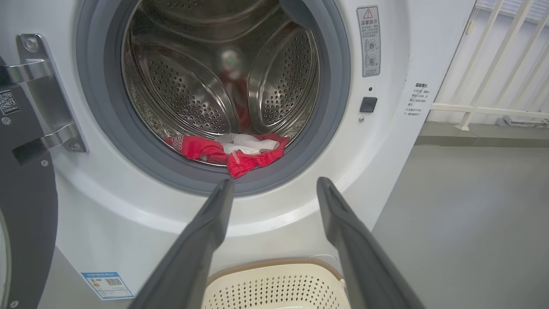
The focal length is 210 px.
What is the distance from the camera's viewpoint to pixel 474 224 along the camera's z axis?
72.7 cm

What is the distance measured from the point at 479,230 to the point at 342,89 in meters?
0.846

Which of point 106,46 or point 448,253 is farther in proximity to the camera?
point 448,253

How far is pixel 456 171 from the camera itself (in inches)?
39.76

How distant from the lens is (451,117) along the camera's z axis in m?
1.365

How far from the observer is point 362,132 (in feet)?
1.055

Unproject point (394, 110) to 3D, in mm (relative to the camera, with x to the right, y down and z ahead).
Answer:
(173, -56, 295)

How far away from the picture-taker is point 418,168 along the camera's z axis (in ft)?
3.343

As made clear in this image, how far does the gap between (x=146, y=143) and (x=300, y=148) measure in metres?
0.233

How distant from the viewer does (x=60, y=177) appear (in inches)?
10.51

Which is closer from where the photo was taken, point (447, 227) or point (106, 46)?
point (106, 46)

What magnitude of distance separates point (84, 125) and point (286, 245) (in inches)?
14.94

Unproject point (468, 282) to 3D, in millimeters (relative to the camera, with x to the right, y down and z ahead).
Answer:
(539, 366, 541)

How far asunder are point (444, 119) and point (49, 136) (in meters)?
1.840

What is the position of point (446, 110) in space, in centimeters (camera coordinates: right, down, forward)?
(111.2, -25.4, 129.7)

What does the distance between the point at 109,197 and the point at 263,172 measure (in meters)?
0.238

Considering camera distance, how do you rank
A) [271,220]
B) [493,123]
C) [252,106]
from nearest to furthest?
1. [271,220]
2. [252,106]
3. [493,123]

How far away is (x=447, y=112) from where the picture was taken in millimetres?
1331

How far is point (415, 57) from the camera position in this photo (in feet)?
0.839

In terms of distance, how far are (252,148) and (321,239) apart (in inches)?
9.09

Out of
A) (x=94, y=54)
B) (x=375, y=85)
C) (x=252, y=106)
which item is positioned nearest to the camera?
(x=94, y=54)

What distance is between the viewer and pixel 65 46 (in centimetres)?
20.9

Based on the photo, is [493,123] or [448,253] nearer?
[448,253]
